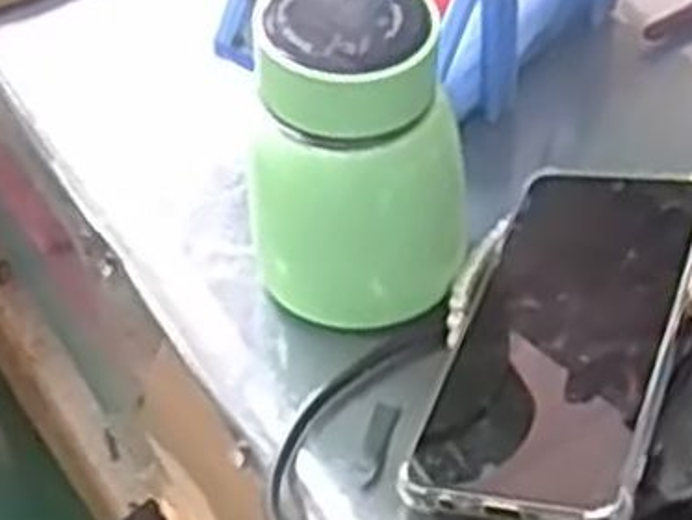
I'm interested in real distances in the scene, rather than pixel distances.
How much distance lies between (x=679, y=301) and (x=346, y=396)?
125mm

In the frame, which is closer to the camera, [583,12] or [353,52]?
[353,52]

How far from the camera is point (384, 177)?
508 mm

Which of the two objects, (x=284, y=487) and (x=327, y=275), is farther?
(x=327, y=275)

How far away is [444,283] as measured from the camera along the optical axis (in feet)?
1.726

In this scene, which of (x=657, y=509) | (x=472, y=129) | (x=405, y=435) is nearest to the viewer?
(x=657, y=509)

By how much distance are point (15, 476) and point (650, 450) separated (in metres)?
1.262

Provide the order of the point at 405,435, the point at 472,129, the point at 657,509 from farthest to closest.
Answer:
1. the point at 472,129
2. the point at 405,435
3. the point at 657,509

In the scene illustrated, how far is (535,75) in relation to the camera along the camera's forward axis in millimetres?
648

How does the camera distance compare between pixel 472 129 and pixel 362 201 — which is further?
pixel 472 129

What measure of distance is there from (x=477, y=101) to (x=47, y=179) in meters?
0.205

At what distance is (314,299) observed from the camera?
0.530 meters

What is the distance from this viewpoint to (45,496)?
159.4 centimetres

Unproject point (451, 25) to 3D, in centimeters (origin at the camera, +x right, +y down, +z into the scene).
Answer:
(4.4, -9.6, 56.2)

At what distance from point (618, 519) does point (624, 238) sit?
124mm

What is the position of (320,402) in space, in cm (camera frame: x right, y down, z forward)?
(-0.9, 5.1, 49.4)

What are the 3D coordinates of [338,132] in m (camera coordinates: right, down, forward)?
(-0.003, -0.045, 0.482)

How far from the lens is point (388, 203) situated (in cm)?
51.5

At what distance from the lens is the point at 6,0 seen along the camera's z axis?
0.694 meters

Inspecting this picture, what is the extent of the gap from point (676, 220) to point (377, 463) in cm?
14.7

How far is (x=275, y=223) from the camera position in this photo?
0.514 m

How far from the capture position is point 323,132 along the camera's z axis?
48.2 cm

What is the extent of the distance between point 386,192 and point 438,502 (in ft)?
0.411
